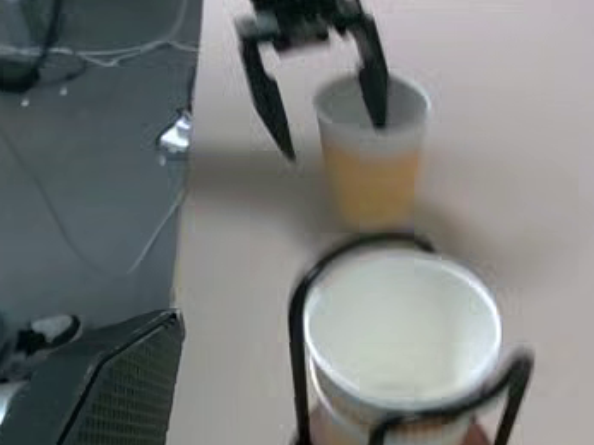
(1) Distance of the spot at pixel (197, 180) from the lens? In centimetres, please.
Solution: 48.9 centimetres
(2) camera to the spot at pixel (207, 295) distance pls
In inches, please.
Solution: 16.1 inches
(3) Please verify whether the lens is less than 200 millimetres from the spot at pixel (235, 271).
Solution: No
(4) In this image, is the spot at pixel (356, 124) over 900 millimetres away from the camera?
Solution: No
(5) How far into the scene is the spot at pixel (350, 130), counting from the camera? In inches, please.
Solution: 15.7 inches
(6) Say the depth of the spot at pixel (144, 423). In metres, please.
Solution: 0.086 metres
